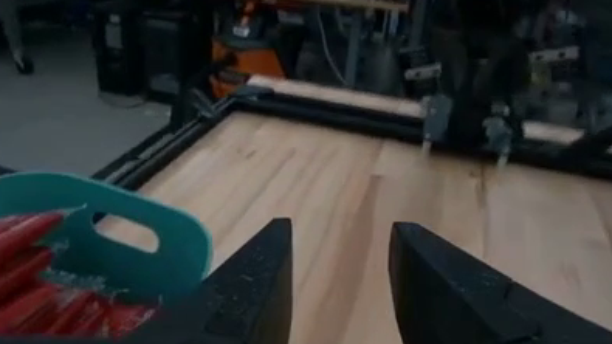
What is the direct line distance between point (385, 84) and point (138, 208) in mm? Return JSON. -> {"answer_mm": 3016}
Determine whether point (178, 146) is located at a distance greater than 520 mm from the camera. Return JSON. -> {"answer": true}
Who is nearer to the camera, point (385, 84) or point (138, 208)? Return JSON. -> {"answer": "point (138, 208)"}
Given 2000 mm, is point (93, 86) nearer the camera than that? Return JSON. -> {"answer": false}
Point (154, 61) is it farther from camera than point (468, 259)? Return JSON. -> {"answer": true}
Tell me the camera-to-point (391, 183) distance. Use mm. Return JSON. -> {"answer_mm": 644}
